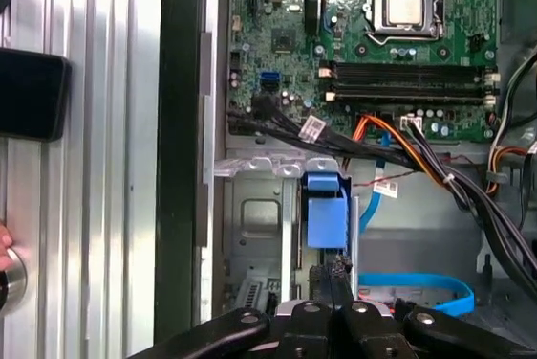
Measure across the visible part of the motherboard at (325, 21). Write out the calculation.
Real span: about 24.4 cm
Edge pixels: (230, 21), (497, 21)
Span in the image = 497 - 230 = 267 px
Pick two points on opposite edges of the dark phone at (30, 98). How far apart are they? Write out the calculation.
Real span: about 7.8 cm
Edge pixels: (25, 138), (36, 53)
Span in the image = sqrt((36 - 25)^2 + (138 - 53)^2) = 86 px
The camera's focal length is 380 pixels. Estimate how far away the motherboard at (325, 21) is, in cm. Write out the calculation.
Distance from the camera = focal length * real span / span in the image = 380 * 24.4 / 267 = 34.7 cm
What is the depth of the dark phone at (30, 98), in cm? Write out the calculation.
Distance from the camera = focal length * real span / span in the image = 380 * 7.8 / 86 = 34.5 cm
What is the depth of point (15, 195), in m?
0.356
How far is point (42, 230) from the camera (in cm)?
35.7
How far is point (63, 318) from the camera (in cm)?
35.7
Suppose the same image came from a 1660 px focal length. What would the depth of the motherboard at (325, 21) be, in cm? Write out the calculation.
Distance from the camera = focal length * real span / span in the image = 1660 * 24.4 / 267 = 151.7 cm
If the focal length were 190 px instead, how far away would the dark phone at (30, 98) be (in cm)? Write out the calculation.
Distance from the camera = focal length * real span / span in the image = 190 * 7.8 / 86 = 17.2 cm
